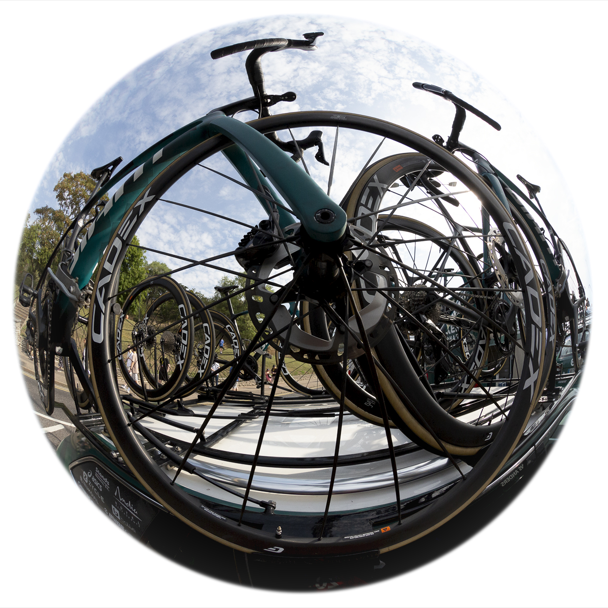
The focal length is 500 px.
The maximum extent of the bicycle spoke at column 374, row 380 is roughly 30.6 centimeters.
